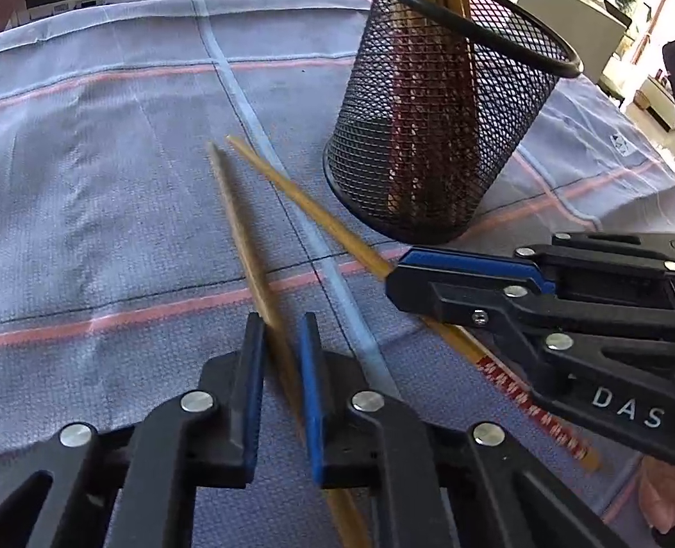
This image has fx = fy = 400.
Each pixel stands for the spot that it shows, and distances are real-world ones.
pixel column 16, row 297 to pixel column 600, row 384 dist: 17.5 cm
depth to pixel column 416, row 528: 5.2 cm
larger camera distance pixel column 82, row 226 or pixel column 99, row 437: pixel column 82, row 226
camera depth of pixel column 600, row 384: 7.5 cm
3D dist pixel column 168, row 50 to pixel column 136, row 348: 18.8 cm
